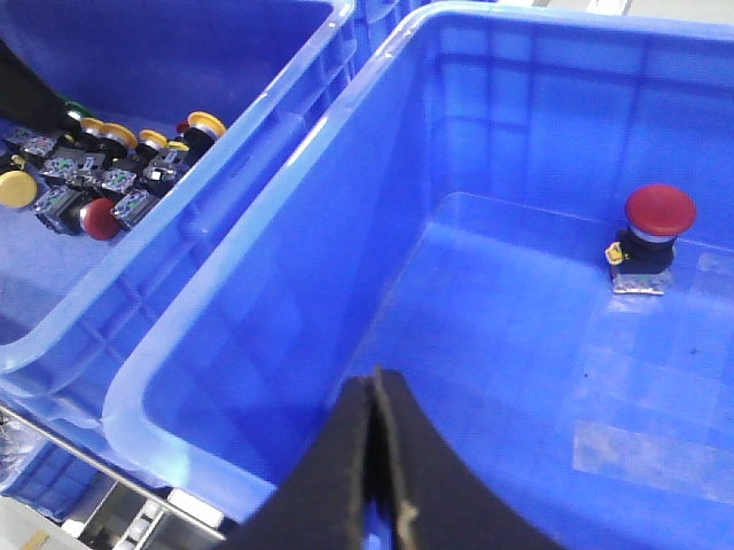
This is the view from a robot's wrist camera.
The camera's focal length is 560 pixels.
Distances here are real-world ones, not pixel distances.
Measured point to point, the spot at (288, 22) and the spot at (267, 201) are 20.3 cm apart.
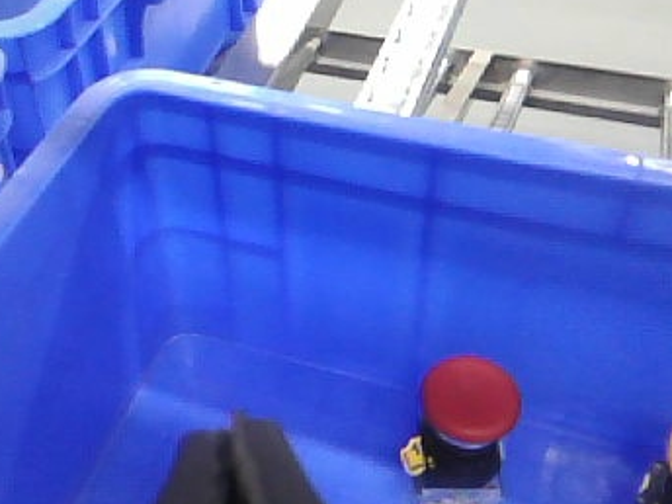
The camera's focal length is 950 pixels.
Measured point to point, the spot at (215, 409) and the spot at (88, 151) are 14.8 cm apart.
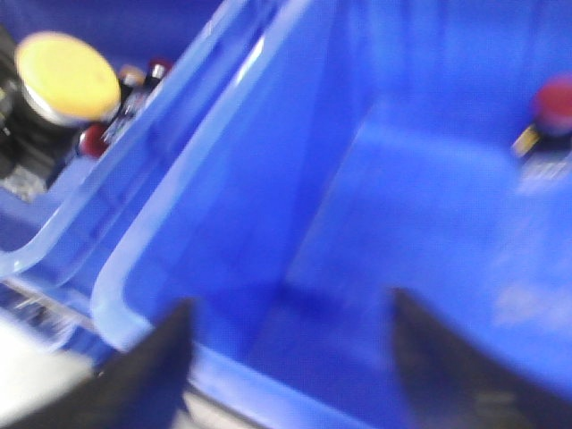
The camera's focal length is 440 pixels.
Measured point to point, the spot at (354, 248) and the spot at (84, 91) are 23.6 cm apart.
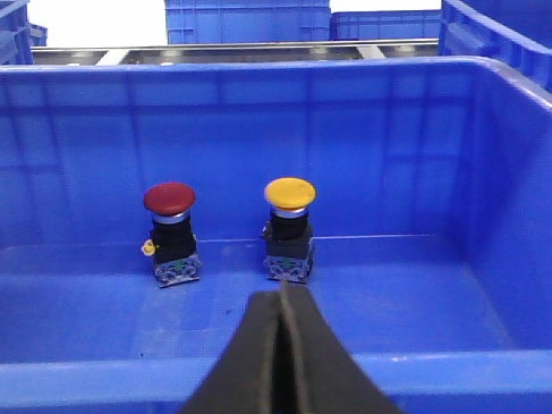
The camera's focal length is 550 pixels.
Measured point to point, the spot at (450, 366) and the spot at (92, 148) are 34.2 cm apart.
